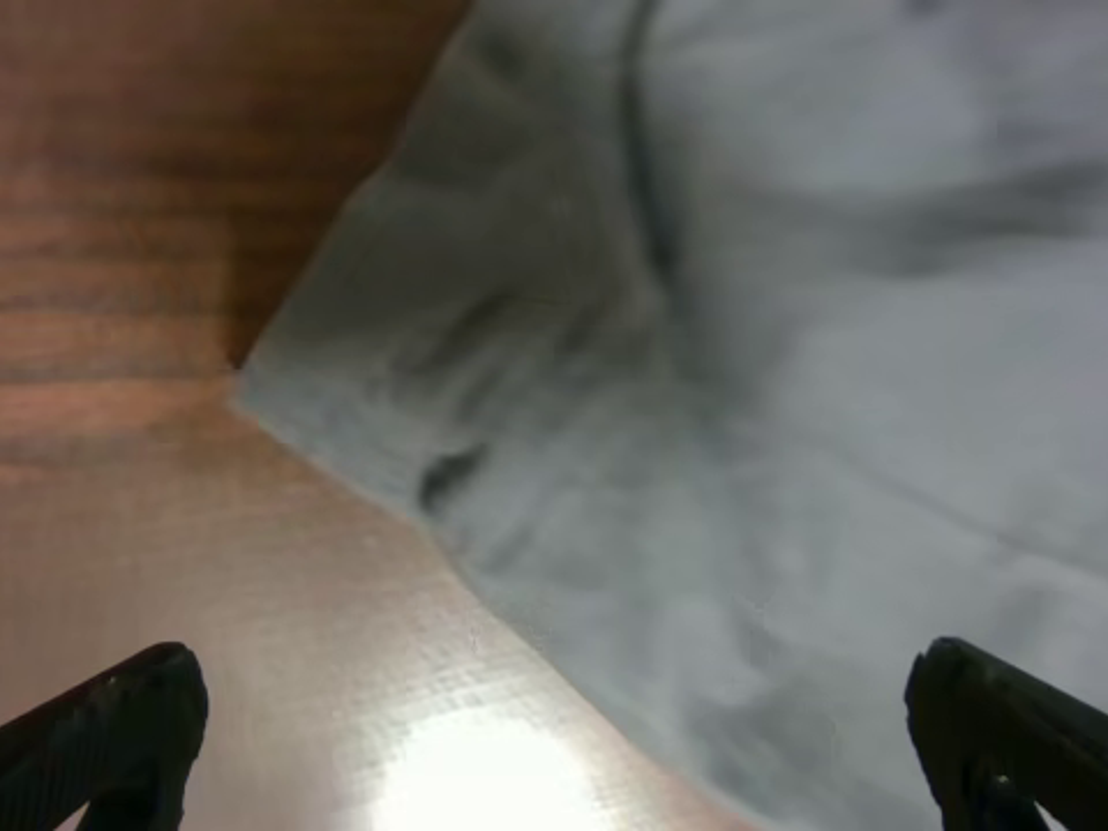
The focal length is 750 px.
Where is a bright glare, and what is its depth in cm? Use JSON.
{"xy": [485, 774], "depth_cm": 19.9}
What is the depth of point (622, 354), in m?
0.203
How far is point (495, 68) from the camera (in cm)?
19.3
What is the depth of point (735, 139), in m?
0.209
